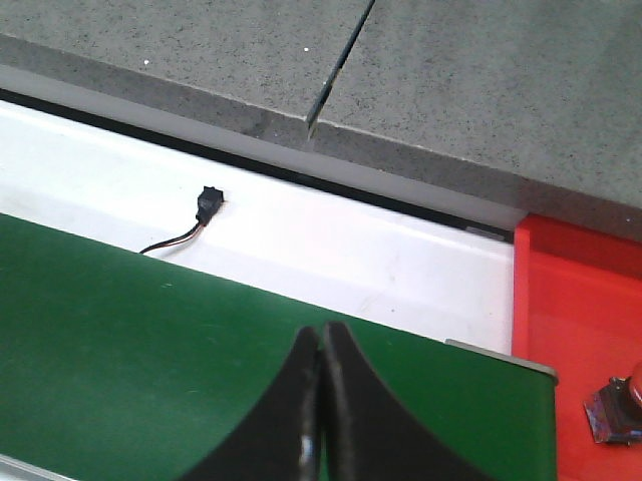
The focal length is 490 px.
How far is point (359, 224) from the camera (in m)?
0.498
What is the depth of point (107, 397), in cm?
29.9
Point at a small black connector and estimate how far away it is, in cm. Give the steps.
Position in the image: (211, 199)
Edge pixels: (198, 221), (216, 189)
Size in the image = √((216 - 198)² + (221 - 189)²) = 37 px
Actual size ≈ 3.8 cm
Distance = focal length · actual size / size in the image = 490 · 3.8 / 37 = 50.3 cm
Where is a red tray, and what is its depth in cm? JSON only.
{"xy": [578, 276], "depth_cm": 48.4}
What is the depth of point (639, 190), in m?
0.432
